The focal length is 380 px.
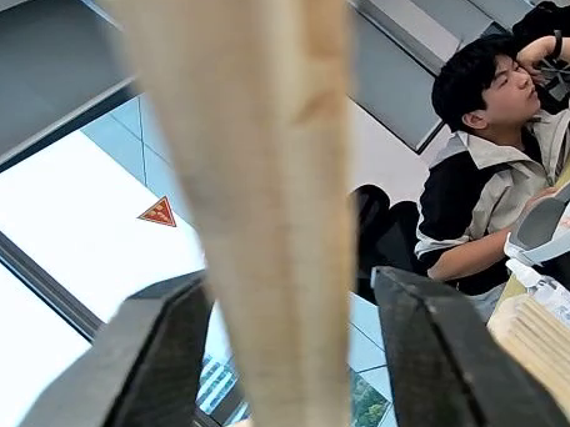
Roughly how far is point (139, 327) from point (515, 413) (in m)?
0.061

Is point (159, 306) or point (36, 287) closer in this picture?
point (159, 306)

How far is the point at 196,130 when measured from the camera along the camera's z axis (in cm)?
6.3

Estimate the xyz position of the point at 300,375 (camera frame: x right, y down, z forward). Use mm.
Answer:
(4, 38, 84)

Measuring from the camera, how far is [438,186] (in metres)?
1.001

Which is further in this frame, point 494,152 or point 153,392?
point 494,152

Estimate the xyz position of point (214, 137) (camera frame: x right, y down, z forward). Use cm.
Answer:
(-1.1, -1.2, 6.3)

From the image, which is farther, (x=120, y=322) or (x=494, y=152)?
(x=494, y=152)

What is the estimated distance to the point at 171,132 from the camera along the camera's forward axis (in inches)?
2.51

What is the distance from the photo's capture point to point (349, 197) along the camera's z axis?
0.234ft

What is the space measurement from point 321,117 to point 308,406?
6.8cm

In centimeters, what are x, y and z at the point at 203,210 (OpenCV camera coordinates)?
(-1.4, 0.0, 6.7)

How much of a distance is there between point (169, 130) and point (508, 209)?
3.469 ft

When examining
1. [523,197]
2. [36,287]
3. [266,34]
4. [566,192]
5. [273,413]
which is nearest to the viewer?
[266,34]

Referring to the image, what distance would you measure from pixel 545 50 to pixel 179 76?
1208 millimetres

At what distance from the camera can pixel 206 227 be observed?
0.224ft

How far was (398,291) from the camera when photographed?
7.9 centimetres

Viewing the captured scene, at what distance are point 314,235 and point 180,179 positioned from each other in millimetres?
25

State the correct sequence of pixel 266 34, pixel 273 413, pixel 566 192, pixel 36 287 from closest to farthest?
pixel 266 34, pixel 273 413, pixel 566 192, pixel 36 287

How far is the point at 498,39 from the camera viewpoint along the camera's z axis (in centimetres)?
98.9

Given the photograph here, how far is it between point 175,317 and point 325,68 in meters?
0.052

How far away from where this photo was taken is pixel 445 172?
3.277 ft

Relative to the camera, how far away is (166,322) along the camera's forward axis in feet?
0.228
